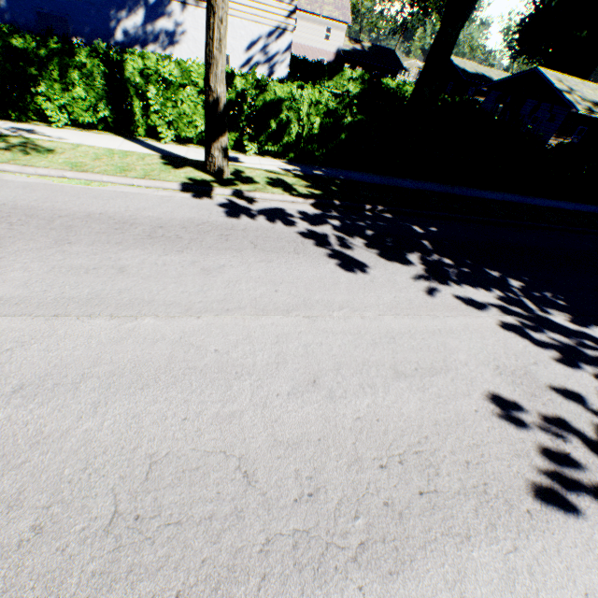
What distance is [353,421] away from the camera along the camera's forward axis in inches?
138

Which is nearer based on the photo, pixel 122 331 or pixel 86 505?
pixel 86 505

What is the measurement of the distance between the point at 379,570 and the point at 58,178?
876 centimetres

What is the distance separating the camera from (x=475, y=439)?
12.0 ft

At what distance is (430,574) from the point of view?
8.44ft

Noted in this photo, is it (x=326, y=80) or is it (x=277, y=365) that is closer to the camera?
(x=277, y=365)

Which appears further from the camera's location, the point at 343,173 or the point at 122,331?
the point at 343,173

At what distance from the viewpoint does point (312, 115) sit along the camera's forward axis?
1024cm

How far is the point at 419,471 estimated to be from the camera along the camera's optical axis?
127 inches

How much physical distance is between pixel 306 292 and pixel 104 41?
11.7 metres

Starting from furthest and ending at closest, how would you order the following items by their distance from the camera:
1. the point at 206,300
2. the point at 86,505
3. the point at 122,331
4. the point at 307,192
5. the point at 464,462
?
the point at 307,192, the point at 206,300, the point at 122,331, the point at 464,462, the point at 86,505

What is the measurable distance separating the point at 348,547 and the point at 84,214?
262 inches

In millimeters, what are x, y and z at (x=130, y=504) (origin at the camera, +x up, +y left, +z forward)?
(-1739, 1430, 2535)

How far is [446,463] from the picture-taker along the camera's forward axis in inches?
132

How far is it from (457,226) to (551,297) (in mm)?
3322

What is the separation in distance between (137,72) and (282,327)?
385 inches

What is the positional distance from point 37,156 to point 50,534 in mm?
8096

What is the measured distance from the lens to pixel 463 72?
49938 millimetres

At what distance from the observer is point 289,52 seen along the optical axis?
11086 mm

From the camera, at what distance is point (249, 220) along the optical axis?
6805 millimetres

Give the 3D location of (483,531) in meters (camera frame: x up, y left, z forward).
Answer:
(-2.26, -1.79, 2.90)

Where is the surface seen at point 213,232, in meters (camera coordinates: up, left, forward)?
(1.37, 1.75, 6.12)

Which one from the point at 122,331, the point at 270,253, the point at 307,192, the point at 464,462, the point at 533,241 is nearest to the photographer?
the point at 464,462
